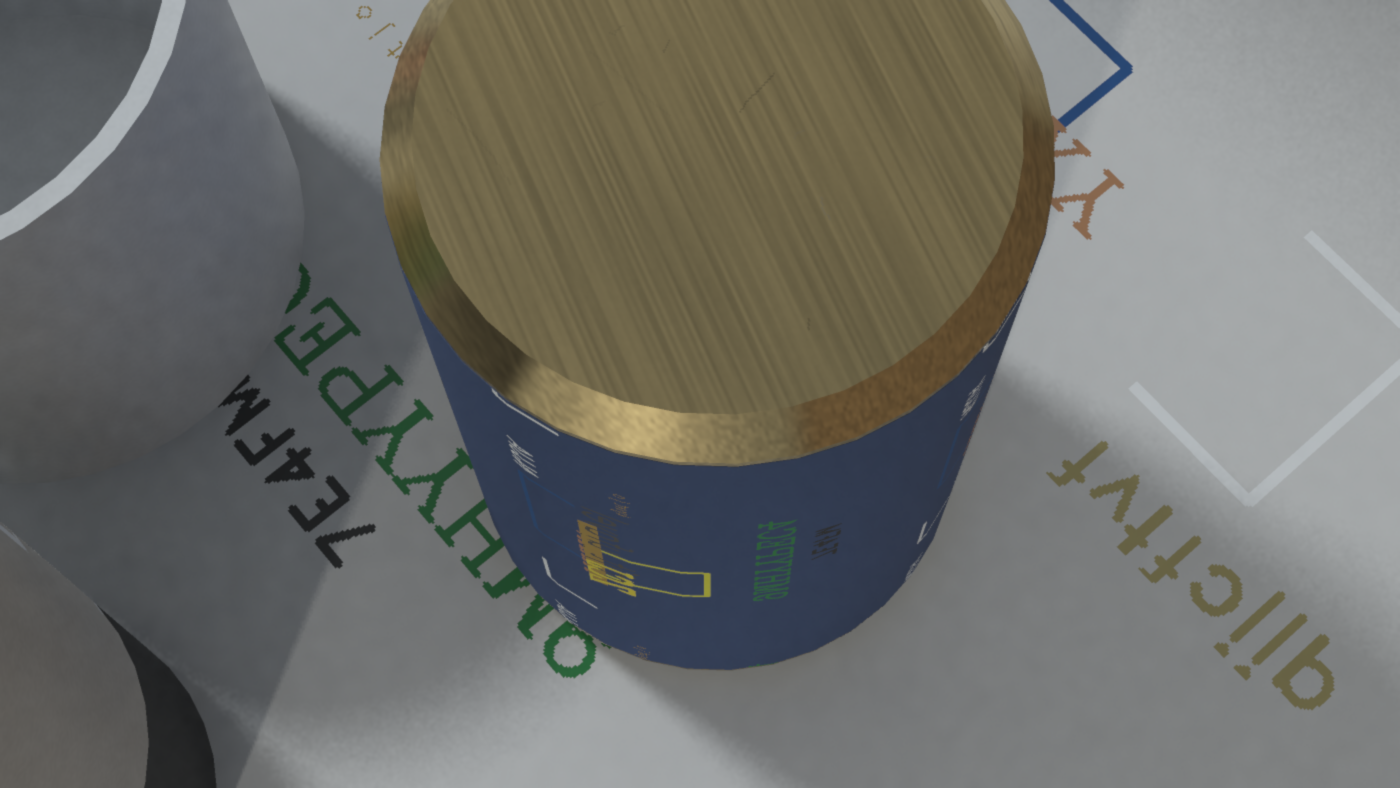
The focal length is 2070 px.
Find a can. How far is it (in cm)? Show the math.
Location: (717, 291)
Endpoints: (425, 335), (1008, 335)
Size in pixels = 1008 - 425 = 583 px
Real size ≈ 6.3 cm
Depth = focal length × real size / size in pixels = 2070 × 6.3 / 583 = 22.4 cm
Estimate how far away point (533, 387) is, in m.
0.216
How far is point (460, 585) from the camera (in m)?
0.320
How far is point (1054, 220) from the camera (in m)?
0.340
